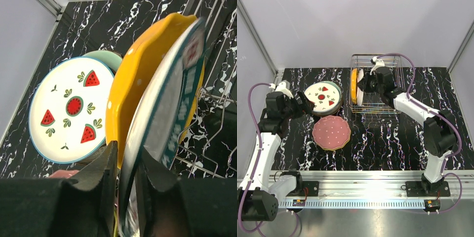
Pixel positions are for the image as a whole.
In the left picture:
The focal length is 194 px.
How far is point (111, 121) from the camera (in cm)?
15.9
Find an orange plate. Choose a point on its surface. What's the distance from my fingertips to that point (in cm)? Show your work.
Where the fingertips would meet: at (125, 146), depth ≈ 14.9 cm
Orange plate: at (132, 88), depth ≈ 15.3 cm
Forward = object depth - fingertip depth = 15.3 - 14.9 = 0.4 cm
Right of the fingertips ≈ 0.6 cm
Down from the fingertips ≈ -4.4 cm
Distance = √(forward² + right² + down²) = √(0.4² + 0.6² + (-4.4)²) = 4.5 cm
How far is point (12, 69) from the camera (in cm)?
61.3
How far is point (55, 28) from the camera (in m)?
0.629
